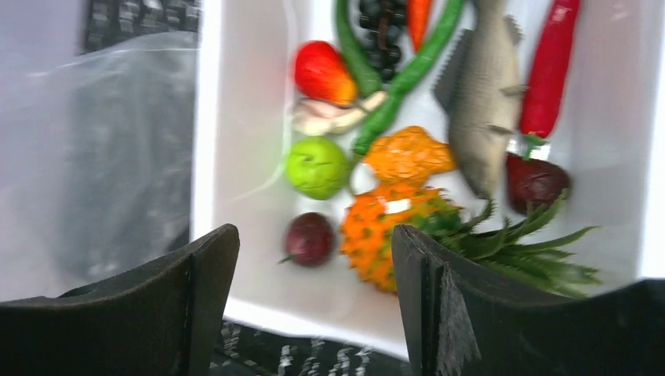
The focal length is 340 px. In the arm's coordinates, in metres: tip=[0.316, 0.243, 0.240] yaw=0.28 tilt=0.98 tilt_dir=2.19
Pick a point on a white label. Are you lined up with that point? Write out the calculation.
White label: pixel (395, 207)
Where the gripper would land if lowered straight down: (416, 212)
Gap right in the image ≈ 0.002 m
Gap up in the image ≈ 0.007 m
Image right, in the arm's axes = (cos(yaw), sin(yaw)) = (cos(0.28), sin(0.28)) = (0.961, 0.276)
Image up, in the arm's axes = (-sin(yaw), cos(yaw)) = (-0.276, 0.961)
Move = gap right × image right + gap up × image up = 0.002 × (0.961, 0.276) + 0.007 × (-0.276, 0.961) = (0.000, 0.007) m
New position = tip + move = (0.316, 0.243) + (0.000, 0.007) = (0.316, 0.250) m
Distance to move = √(0.000² + 0.007²) = 0.007 m
Lined up (within 0.02 m)? 0.007 < 0.02, so yes
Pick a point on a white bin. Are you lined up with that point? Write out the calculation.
White bin: pixel (289, 299)
Where the gripper would land if lowered straight down: (416, 212)
Gap right in the image ≈ -0.082 m
Gap up in the image ≈ -0.070 m
Image right, in the arm's axes = (cos(yaw), sin(yaw)) = (cos(0.28), sin(0.28)) = (0.961, 0.276)
Image up, in the arm's axes = (-sin(yaw), cos(yaw)) = (-0.276, 0.961)
Move = gap right × image right + gap up × image up = -0.082 × (0.961, 0.276) + (-0.070) × (-0.276, 0.961) = (-0.059, -0.090) m
New position = tip + move = (0.316, 0.243) + (-0.059, -0.090) = (0.257, 0.153) m
Distance to move = √((-0.059)² + (-0.090)²) = 0.108 m
Lined up (within 0.02 m)? 0.108 ≥ 0.02, so no
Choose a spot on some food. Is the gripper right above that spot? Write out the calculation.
Food: pixel (317, 164)
Where the gripper would land if lowered straight down: (416, 212)
Gap right in the image ≈ -0.083 m
Gap up in the image ≈ 0.047 m
Image right, in the arm's axes = (cos(yaw), sin(yaw)) = (cos(0.28), sin(0.28)) = (0.961, 0.276)
Image up, in the arm's axes = (-sin(yaw), cos(yaw)) = (-0.276, 0.961)
Move = gap right × image right + gap up × image up = -0.083 × (0.961, 0.276) + 0.047 × (-0.276, 0.961) = (-0.093, 0.022) m
New position = tip + move = (0.316, 0.243) + (-0.093, 0.022) = (0.223, 0.265) m
Distance to move = √((-0.093)² + 0.022²) = 0.096 m
Lined up (within 0.02 m)? 0.096 ≥ 0.02, so no
